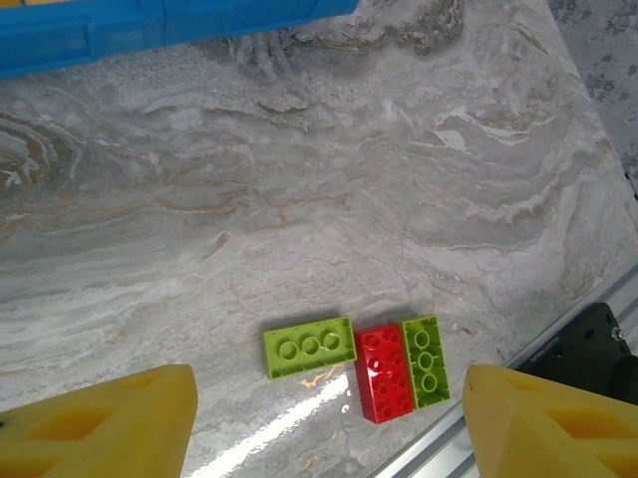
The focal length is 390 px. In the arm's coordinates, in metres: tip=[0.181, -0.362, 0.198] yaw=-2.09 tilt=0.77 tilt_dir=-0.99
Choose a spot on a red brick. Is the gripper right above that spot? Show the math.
Red brick: pixel (386, 372)
Going straight down, the gripper lands at: (219, 349)
Error right in the image ≈ 0.114 m
Error up in the image ≈ -0.019 m
Image right, in the arm's axes = (cos(yaw), sin(yaw)) = (cos(-2.09), sin(-2.09)) = (-0.496, -0.868)
Image up, in the arm's axes = (-sin(yaw), cos(yaw)) = (0.868, -0.496)
Move = error right × image right + error up × image up = 0.114 × (-0.496, -0.868) + (-0.019) × (0.868, -0.496) = (-0.073, -0.090) m
Target = tip + move = (0.181, -0.362) + (-0.073, -0.090) = (0.108, -0.452) m
Length of the move = √((-0.073)² + (-0.090)²) = 0.116 m
Lined up (within 0.02 m)? 0.116 ≥ 0.02, so no
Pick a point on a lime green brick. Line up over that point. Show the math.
Lime green brick: pixel (309, 347)
Going straight down, the gripper lands at: (219, 349)
Error right in the image ≈ 0.060 m
Error up in the image ≈ 0.001 m
Image right, in the arm's axes = (cos(yaw), sin(yaw)) = (cos(-2.09), sin(-2.09)) = (-0.496, -0.868)
Image up, in the arm's axes = (-sin(yaw), cos(yaw)) = (0.868, -0.496)
Move = error right × image right + error up × image up = 0.060 × (-0.496, -0.868) + 0.001 × (0.868, -0.496) = (-0.029, -0.053) m
Target = tip + move = (0.181, -0.362) + (-0.029, -0.053) = (0.152, -0.415) m
Length of the move = √((-0.029)² + (-0.053)²) = 0.060 m
Already lined up (within 0.02 m)? 0.060 ≥ 0.02, so no
